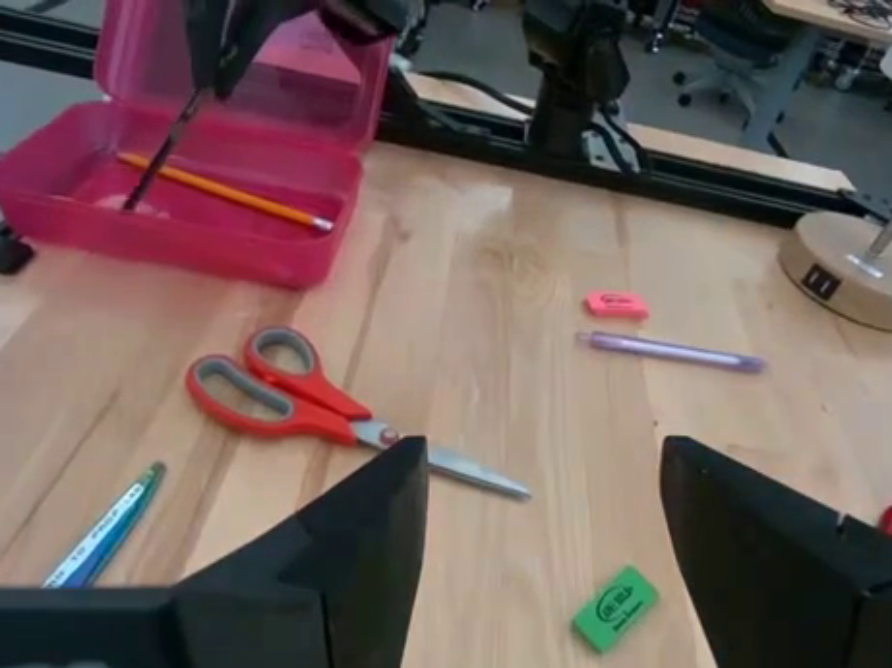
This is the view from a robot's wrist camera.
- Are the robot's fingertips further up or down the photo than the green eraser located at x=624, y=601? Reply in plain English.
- The robot's fingertips are further up in the photo.
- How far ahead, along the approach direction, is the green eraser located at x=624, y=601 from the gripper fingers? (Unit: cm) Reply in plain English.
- The forward distance from the fingertips along the gripper's axis to the green eraser located at x=624, y=601 is 13.8 cm.
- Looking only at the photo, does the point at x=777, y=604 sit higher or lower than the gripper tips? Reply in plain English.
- The point at x=777, y=604 is lower in the photo.
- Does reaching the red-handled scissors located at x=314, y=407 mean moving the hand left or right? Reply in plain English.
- Aligning the TCP with the red-handled scissors located at x=314, y=407 requires a shift to the left.
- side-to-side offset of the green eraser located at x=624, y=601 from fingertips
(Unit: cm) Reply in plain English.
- The arm's lateral step to align the jaws with the green eraser located at x=624, y=601 is 5.6 cm to the right.
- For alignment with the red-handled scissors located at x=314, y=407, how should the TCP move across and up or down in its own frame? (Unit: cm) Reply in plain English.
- Aligning the claw with the red-handled scissors located at x=314, y=407 in the end effector's frame takes 10.1 cm to the left and 9.1 cm down.
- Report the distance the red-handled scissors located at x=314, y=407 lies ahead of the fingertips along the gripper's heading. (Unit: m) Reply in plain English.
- Counting only the direction the gripper points, the red-handled scissors located at x=314, y=407 is ahead of the jaw tips by 0.208 m.
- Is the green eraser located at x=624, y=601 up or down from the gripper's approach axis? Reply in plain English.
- To aim directly at the green eraser located at x=624, y=601, the end effector must shift, in its own frame, down.
